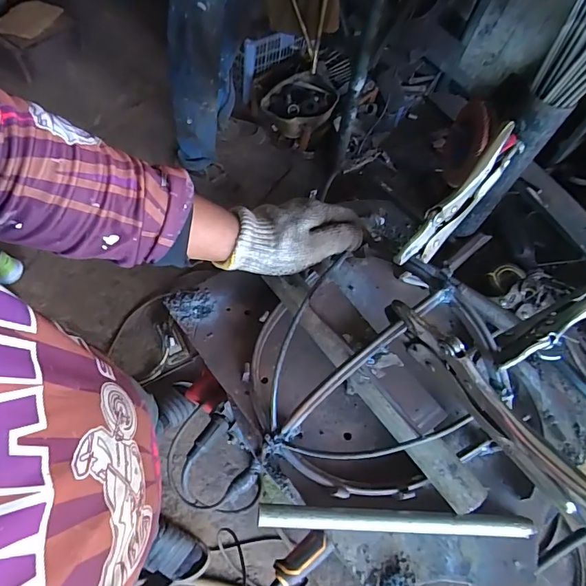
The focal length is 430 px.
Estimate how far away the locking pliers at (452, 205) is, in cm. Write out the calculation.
Edges: (514, 124), (396, 264)
Actual span across the view ~ 17.4 cm
Span in the image = sqrt((514 - 396)**2 + (264 - 124)**2) = 183 px
Distance from the camera = focal length * actual span / span in the image = 430 * 17.4 / 183 = 40.9 cm
